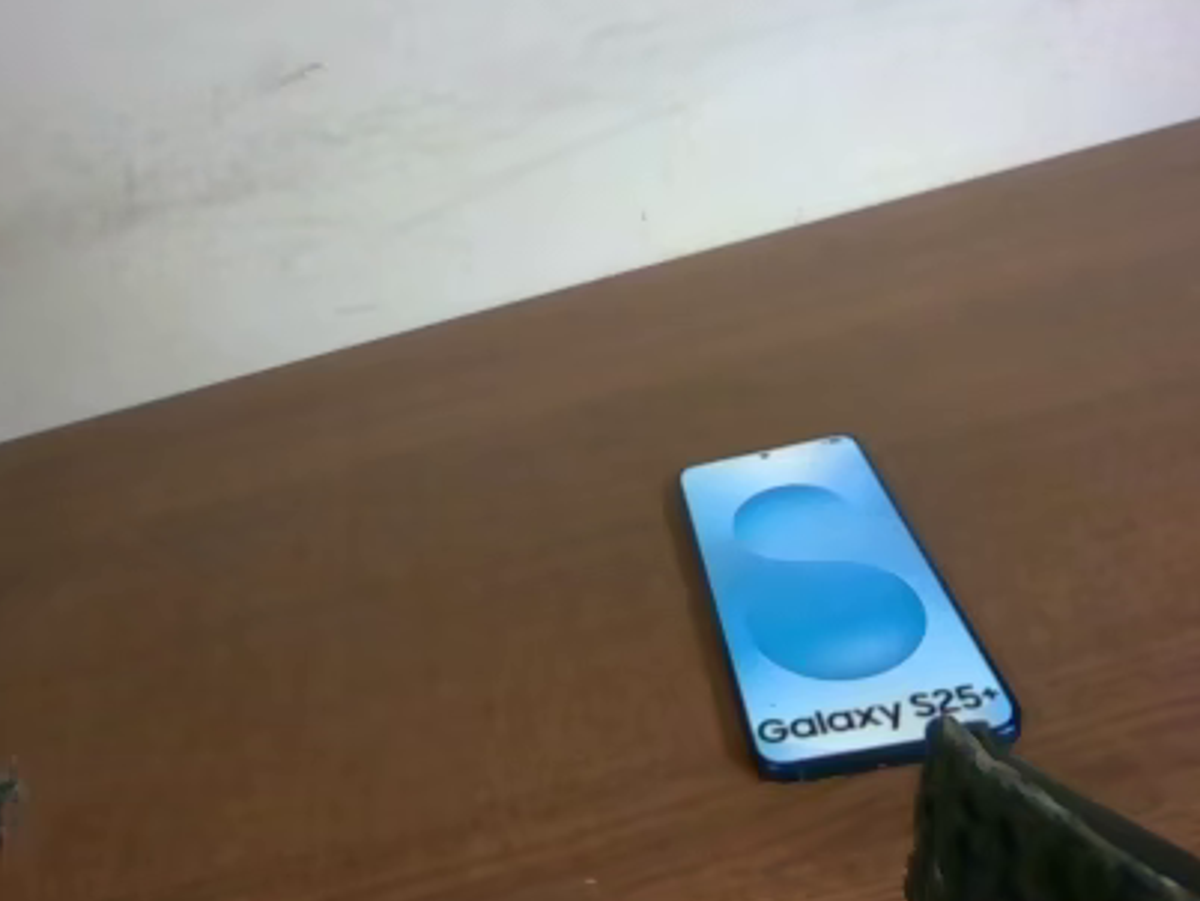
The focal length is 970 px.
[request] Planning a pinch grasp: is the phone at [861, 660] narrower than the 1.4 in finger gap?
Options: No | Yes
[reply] No
